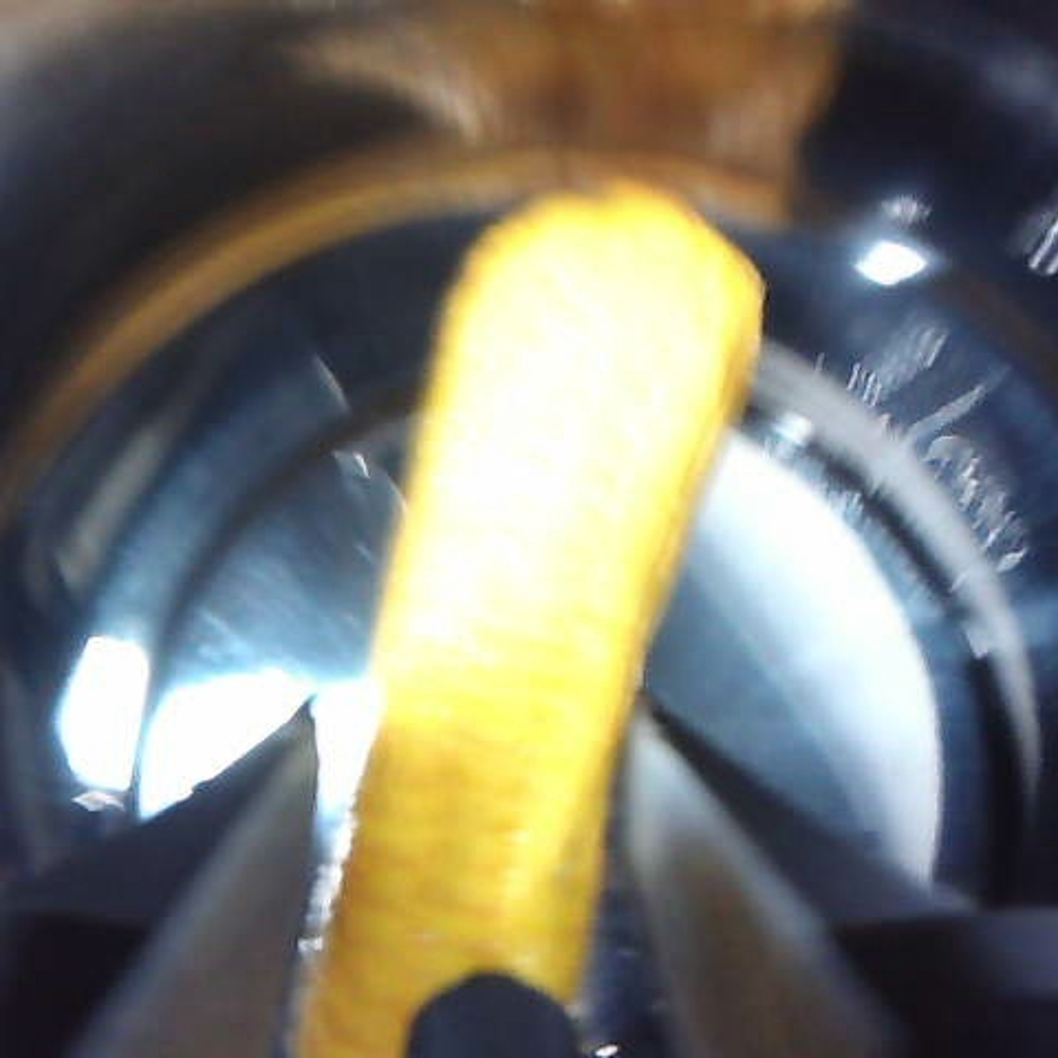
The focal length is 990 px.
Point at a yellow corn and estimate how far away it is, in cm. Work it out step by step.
Position in the image: (560, 552)
Endpoints: (416, 1010), (640, 189)
Size in pixels = √((640 − 416)² + (1010 − 189)²) = 851 px
Physical size ≈ 10.0 cm
Distance = focal length × physical size ÷ size in pixels = 990 × 10.0 ÷ 851 = 11.6 cm
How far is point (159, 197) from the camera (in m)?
0.143
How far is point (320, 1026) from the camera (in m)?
0.112
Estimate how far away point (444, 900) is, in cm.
11.1
